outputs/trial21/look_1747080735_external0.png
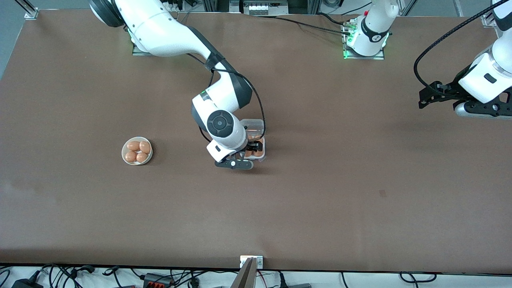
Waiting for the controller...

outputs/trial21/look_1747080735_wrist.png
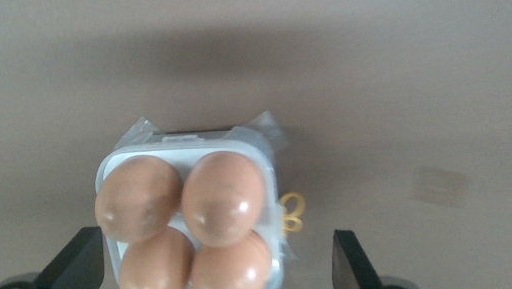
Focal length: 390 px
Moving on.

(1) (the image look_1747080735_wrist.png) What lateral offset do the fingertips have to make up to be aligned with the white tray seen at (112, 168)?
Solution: 2.5 in left
